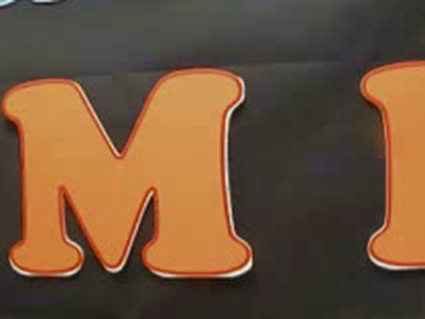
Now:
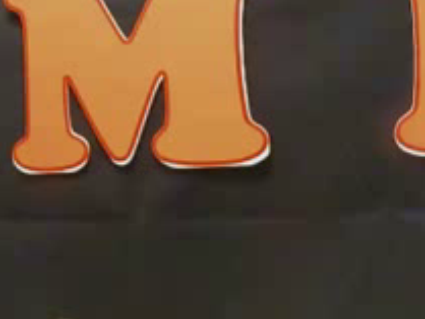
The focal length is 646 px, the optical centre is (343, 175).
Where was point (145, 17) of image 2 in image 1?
[136, 134]
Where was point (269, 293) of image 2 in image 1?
out of view
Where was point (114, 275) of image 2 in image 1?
out of view
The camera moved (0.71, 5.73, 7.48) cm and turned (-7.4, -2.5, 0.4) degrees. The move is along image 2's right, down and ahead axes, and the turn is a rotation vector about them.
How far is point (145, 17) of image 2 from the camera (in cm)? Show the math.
In image 1: (136, 134)
Lens distortion: too large to triangulate
Estimated depth ≈ 82.2 cm
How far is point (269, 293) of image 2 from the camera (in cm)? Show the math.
In image 1: out of view, so can't triangulate
Estimated depth ≈ 85.5 cm
